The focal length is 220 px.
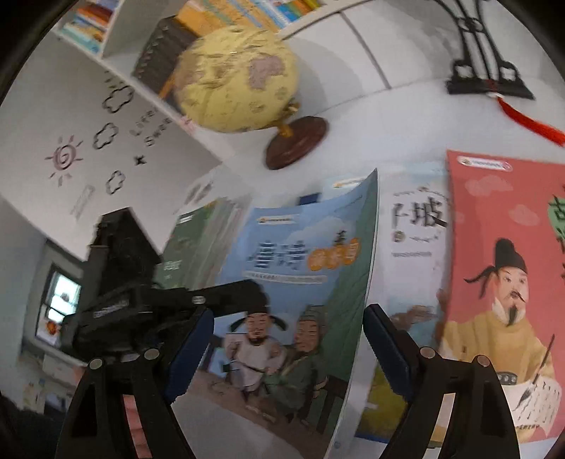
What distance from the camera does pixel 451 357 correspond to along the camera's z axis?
8.6 centimetres

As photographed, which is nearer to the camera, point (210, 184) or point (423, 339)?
point (423, 339)

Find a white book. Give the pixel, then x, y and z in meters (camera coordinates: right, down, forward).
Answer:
(417,254), at (0.094, 0.003, 0.136)

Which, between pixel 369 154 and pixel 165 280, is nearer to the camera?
pixel 369 154

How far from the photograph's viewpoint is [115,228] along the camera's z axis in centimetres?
13.1

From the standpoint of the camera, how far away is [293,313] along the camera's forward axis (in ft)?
0.544

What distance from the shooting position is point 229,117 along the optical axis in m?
0.242

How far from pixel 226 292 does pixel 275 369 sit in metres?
0.076

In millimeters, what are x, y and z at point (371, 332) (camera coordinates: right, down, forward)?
(41, 39, 93)

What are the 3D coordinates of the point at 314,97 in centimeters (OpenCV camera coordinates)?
(5.7, -30.2, 35.0)

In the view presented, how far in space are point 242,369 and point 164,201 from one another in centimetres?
165.4

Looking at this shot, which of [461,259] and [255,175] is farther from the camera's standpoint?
[255,175]

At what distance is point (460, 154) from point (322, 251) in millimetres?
162

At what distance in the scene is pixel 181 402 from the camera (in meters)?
0.217

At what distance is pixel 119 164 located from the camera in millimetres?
1160

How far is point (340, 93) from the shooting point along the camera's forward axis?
323 millimetres

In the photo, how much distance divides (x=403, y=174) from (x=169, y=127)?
1.940 meters

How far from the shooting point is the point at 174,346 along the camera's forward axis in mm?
73

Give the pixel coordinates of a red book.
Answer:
[501, 282]
